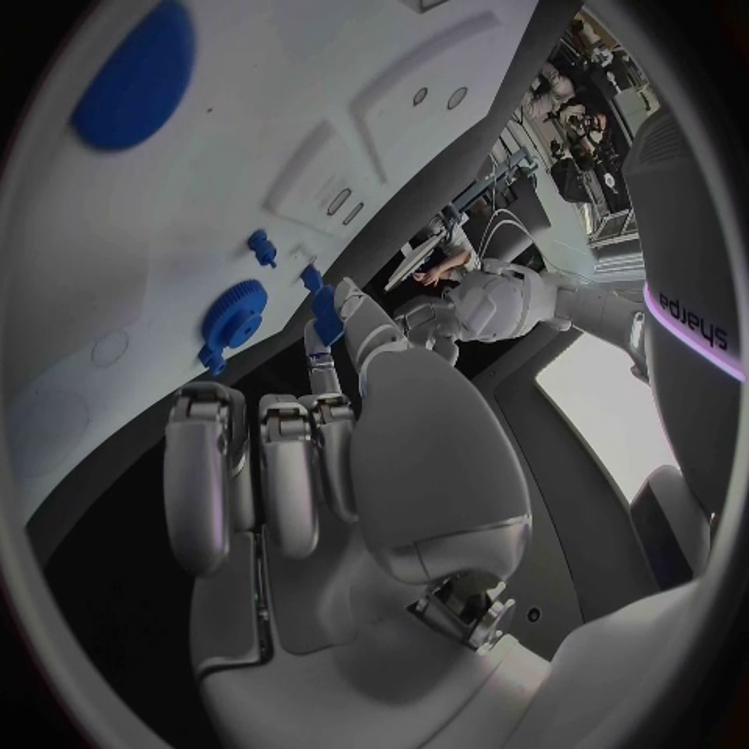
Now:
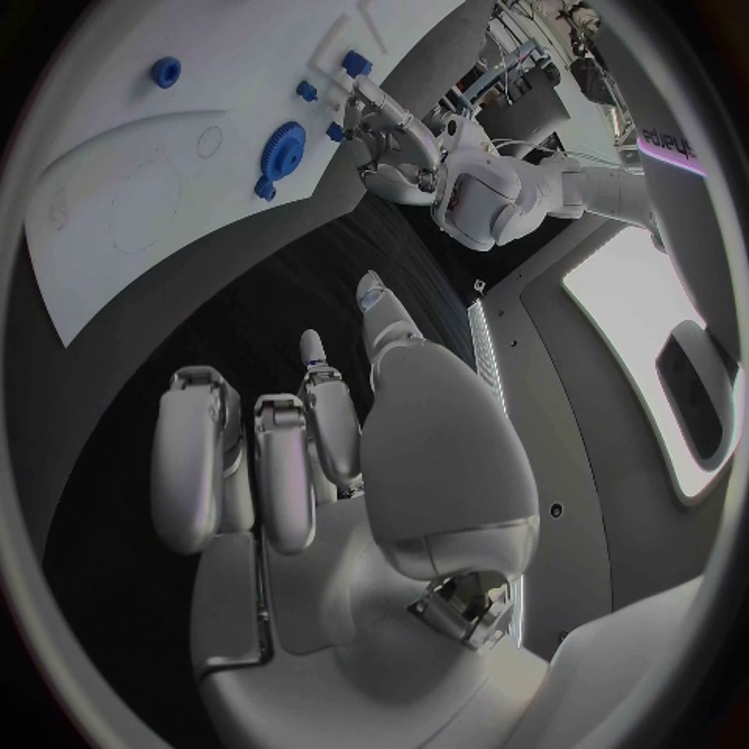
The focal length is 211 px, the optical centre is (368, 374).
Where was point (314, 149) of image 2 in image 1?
[284, 291]
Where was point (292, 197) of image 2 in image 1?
[257, 338]
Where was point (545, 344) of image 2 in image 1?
[518, 441]
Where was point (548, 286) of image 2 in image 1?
[522, 384]
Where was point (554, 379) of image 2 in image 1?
[528, 477]
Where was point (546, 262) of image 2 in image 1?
[520, 359]
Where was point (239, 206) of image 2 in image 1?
[181, 374]
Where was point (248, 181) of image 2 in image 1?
[190, 351]
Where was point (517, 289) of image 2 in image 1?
[491, 386]
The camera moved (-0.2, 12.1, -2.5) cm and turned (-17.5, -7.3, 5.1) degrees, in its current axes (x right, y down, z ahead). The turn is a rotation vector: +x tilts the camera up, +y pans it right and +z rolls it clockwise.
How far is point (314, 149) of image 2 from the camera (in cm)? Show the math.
Same point in image 1: (284, 291)
Lens distortion: too large to triangulate
Depth ≈ 22.6 cm
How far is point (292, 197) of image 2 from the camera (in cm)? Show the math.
Same point in image 1: (257, 338)
Lens distortion: too large to triangulate
Depth ≈ 28.1 cm
